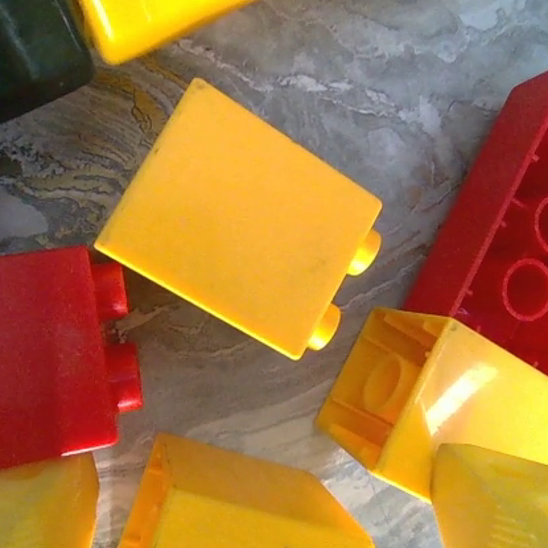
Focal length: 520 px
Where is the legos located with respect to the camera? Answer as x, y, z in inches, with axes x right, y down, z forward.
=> [-0.1, -0.4, 3.3]
